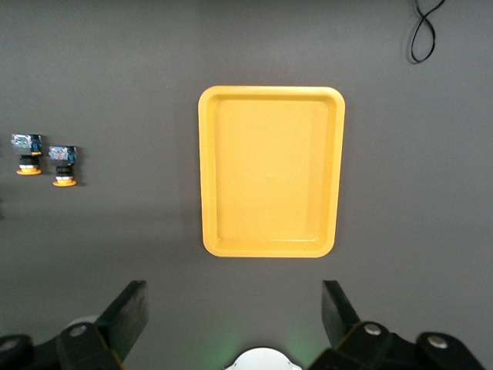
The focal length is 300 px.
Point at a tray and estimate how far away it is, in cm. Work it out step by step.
Position in the image: (271, 140)
Edge pixels: (271, 86), (271, 257)
Size in the image = 257 − 86 = 171 px
Actual size ≈ 33.5 cm
Depth = focal length × actual size ÷ size in the image = 300 × 33.5 ÷ 171 = 58.8 cm
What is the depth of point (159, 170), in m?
0.60
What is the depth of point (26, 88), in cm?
56.8
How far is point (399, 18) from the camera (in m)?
0.53
